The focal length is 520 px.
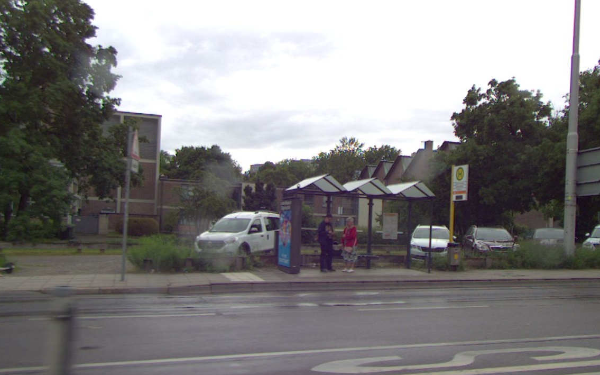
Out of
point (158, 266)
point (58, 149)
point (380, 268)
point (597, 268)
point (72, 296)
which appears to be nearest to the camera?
point (72, 296)

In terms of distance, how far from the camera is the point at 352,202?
7595cm

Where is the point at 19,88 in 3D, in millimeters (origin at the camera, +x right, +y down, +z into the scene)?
(-16799, -5691, 31610)

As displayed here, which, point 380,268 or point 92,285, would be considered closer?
point 92,285

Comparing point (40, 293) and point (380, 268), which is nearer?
point (40, 293)

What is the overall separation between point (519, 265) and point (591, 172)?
4.20m

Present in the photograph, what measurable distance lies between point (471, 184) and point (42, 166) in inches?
1181

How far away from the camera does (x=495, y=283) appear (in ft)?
48.1

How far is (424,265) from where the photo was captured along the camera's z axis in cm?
1726

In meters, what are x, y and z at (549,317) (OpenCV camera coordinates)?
(4.32, 2.16, 8.90)

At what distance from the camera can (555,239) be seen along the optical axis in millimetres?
19651

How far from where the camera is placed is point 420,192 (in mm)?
16913

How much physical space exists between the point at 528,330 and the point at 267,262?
10.1 metres

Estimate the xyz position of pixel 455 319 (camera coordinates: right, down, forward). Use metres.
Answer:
(2.57, 2.10, 8.47)

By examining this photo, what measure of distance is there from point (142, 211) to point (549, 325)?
69847mm

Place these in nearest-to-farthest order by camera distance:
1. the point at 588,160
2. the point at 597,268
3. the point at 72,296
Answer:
the point at 72,296 < the point at 597,268 < the point at 588,160

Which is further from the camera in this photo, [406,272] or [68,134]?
[68,134]

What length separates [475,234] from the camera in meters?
20.7

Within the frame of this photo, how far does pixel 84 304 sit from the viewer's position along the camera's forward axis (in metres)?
9.86

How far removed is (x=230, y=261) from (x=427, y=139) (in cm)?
6828

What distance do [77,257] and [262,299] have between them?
36.3 feet

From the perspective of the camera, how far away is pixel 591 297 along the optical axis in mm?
11770

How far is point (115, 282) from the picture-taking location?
1210 centimetres
